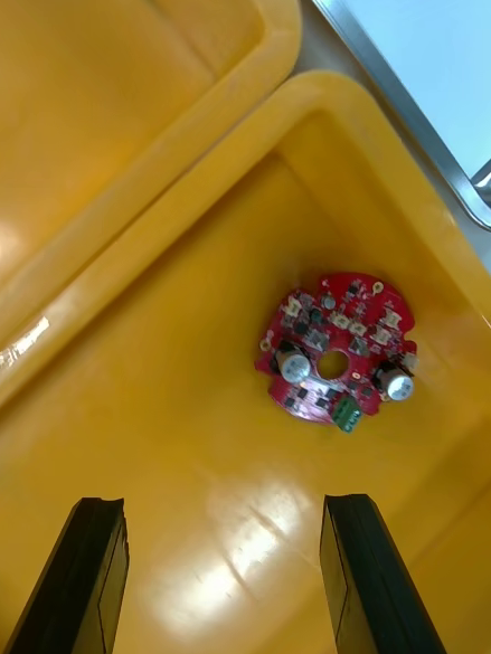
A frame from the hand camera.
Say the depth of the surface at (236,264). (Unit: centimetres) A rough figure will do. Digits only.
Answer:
24
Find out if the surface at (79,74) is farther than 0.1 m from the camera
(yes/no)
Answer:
yes
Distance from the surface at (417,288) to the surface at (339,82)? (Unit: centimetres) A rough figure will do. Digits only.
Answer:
12
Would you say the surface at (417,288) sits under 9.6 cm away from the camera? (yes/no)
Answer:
no
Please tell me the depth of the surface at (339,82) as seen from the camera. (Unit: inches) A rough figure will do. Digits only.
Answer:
7
